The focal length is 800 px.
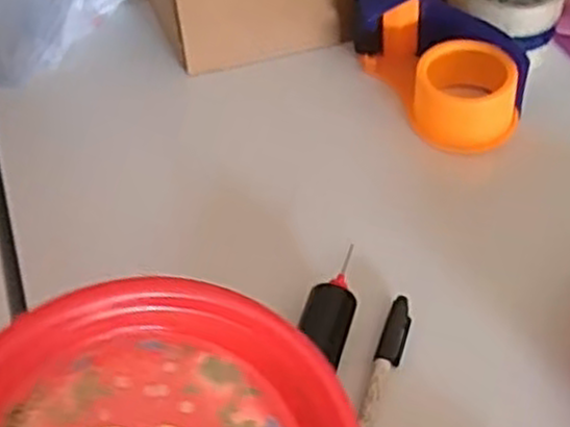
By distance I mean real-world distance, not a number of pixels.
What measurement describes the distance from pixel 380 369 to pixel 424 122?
0.655ft

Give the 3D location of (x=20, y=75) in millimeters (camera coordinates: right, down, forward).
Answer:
(-189, -99, 603)

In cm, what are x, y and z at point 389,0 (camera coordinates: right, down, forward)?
(7.6, -15.5, 58.0)

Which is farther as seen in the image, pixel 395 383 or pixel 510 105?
pixel 510 105

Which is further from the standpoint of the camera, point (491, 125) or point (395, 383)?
point (491, 125)

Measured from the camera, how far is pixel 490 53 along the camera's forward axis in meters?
0.541

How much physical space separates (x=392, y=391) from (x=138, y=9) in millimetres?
400

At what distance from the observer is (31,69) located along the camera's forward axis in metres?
0.609

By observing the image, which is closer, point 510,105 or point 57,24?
point 510,105

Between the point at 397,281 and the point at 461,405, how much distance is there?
0.279 ft

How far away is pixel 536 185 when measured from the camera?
0.538 meters

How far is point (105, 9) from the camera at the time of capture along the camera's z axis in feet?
2.156

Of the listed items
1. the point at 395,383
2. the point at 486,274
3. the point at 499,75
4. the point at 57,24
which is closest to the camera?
the point at 395,383

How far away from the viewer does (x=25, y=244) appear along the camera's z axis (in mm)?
514

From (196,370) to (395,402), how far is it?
138 millimetres

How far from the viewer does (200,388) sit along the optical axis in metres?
0.330

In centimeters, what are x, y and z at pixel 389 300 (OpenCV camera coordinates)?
(6.1, 5.1, 46.4)

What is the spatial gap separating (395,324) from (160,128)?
23.2cm

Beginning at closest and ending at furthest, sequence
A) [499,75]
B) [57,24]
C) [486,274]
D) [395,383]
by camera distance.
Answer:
[395,383]
[486,274]
[499,75]
[57,24]

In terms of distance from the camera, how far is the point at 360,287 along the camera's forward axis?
465 millimetres

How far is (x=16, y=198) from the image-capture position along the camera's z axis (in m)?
0.538

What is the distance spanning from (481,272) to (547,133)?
143 millimetres

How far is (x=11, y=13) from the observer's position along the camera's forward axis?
0.572 meters
